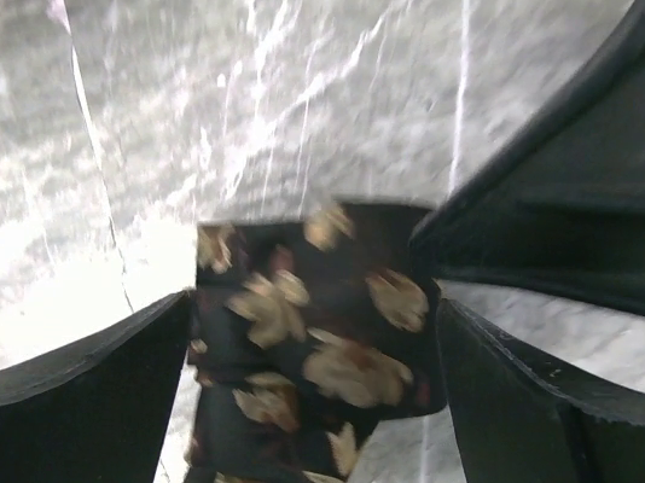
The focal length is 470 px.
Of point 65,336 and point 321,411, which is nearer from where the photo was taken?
point 321,411

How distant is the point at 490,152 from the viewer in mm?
247

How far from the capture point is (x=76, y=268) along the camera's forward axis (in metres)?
0.229

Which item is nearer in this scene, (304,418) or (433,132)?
(304,418)

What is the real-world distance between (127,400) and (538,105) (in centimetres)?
24.2

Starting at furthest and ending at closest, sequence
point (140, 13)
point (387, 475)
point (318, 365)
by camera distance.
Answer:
point (140, 13), point (387, 475), point (318, 365)

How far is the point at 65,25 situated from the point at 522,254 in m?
0.248

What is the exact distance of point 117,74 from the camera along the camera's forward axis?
0.794ft

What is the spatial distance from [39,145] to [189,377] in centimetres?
13.6

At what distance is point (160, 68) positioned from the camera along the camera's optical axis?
0.799ft

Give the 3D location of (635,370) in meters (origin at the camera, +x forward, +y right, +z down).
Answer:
(0.237, 0.162, 0.066)

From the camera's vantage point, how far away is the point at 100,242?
232mm

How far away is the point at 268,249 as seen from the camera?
0.178 metres

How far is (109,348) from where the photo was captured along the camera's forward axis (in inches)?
3.88

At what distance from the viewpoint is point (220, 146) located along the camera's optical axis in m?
0.240

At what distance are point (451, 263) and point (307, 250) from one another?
0.202ft

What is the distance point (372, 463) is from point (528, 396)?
6.60 inches

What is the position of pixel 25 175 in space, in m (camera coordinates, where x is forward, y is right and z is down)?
(0.234, -0.146, -0.032)

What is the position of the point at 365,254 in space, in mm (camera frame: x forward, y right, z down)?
(171, 15, 5)

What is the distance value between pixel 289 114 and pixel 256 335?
0.400ft

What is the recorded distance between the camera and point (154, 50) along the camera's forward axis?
24.5 cm

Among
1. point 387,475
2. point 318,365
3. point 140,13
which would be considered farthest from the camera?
point 140,13

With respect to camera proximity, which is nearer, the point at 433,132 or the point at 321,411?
the point at 321,411
